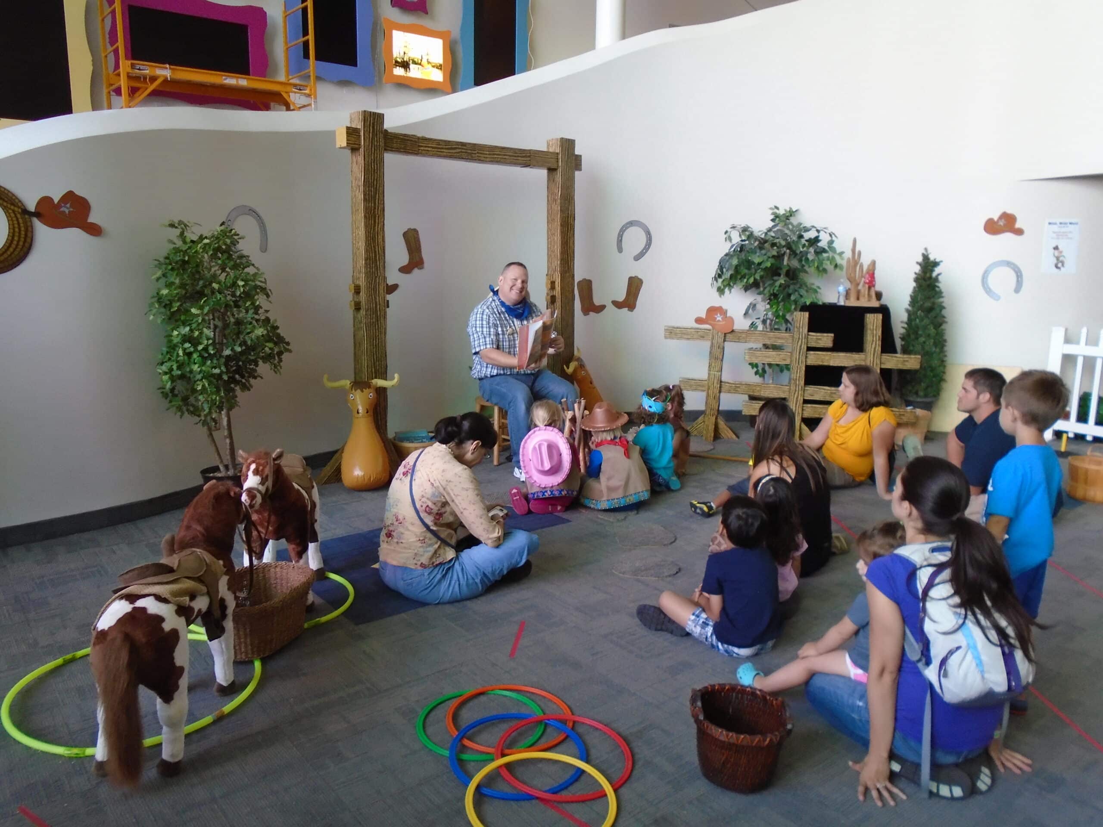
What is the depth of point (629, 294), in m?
7.621
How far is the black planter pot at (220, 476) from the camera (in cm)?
502.3
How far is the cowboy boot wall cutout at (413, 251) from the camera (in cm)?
655.9
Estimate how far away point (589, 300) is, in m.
7.551
